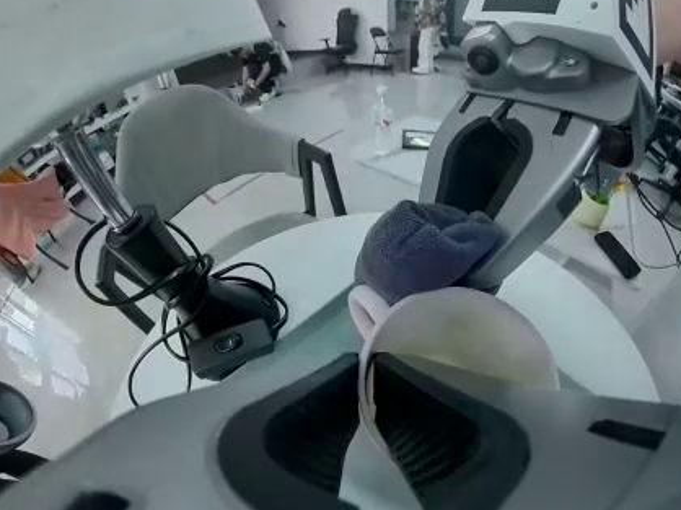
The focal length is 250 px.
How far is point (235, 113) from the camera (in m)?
0.517
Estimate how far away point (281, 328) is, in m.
0.200
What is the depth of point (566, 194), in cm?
8.9
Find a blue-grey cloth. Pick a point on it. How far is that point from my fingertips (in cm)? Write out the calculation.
Where the fingertips would meet: pixel (379, 348), depth ≈ 11.0 cm
Blue-grey cloth: pixel (419, 250), depth ≈ 9.4 cm
Forward = object depth - fingertip depth = 9.4 - 11.0 = -1.6 cm
Right of the fingertips ≈ 1.4 cm
Down from the fingertips ≈ -4.7 cm
Distance = sqrt(forward^2 + right^2 + down^2) = sqrt((-1.6)^2 + 1.4^2 + (-4.7)^2) = 5.2 cm
